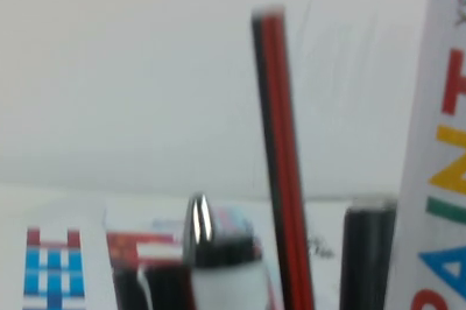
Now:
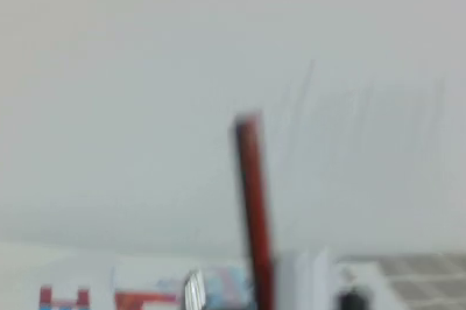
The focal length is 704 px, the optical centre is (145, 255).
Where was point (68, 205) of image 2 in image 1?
[55, 142]
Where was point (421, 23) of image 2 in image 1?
out of view
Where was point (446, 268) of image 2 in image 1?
hidden
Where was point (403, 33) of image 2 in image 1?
out of view
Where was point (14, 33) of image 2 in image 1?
out of view
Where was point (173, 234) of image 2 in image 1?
[167, 173]
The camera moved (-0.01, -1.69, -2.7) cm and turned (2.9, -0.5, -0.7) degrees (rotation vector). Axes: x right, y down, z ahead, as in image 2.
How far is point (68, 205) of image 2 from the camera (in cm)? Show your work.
Match in image 1: (55, 142)
Lens distortion: small
Corrected for the turn = (55, 142) rotated by (-2.9, 0.5, 0.7) degrees = (63, 177)
Disparity in y = 177 - 205 = -28 px
Pixels from centre = 177 - 255 = -78 px
Depth = (focal length · move down - pixels from centre · move ahead) / disparity = (704 · (-1.69) - (-78) · (-2.7)) / (-28) = (-1189.76 - 210.6) / (-28) = -1400.36 / (-28) = 50.0 cm
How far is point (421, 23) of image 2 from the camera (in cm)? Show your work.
Match in image 1: out of view, so can't triangulate
Depth ≈ 48.0 cm
